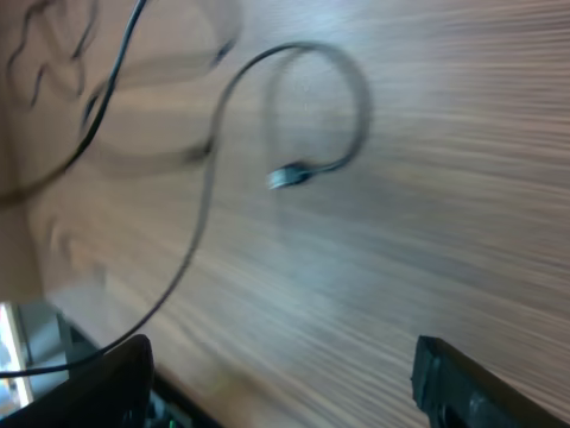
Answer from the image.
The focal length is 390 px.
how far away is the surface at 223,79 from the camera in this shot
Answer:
12.2 in.
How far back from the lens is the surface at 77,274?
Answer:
25.7 in from the camera.
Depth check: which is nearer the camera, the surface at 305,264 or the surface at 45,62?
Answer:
The closer one is the surface at 305,264.
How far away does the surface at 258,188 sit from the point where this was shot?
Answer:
Roughly 12.3 in from the viewpoint.
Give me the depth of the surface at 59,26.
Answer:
Estimated at 18.9 in.
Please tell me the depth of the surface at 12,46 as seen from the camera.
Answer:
23.8 in, roughly.
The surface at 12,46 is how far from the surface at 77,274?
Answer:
About 14.8 in.
